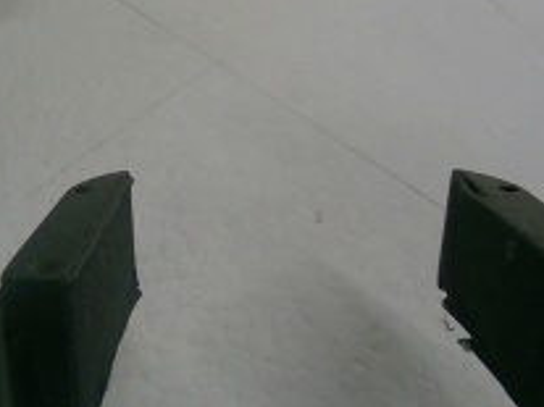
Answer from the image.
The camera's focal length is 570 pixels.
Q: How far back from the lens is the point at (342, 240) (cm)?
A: About 13.8 cm.
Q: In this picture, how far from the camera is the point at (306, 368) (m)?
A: Roughly 0.120 m.
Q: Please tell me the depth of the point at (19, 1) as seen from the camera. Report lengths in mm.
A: Maybe 187 mm.
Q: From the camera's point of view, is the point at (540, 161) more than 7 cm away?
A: yes
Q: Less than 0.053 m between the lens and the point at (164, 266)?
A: no
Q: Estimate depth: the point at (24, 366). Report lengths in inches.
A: About 2.7 in from the camera.
